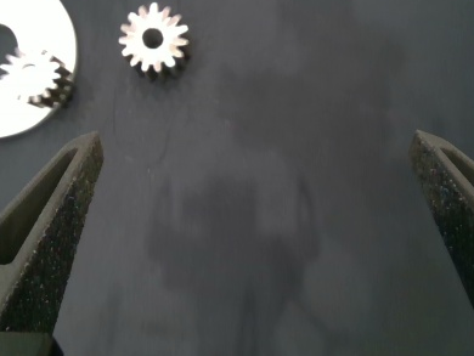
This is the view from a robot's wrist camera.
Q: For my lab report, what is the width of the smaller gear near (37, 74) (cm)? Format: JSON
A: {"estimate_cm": 4.9}
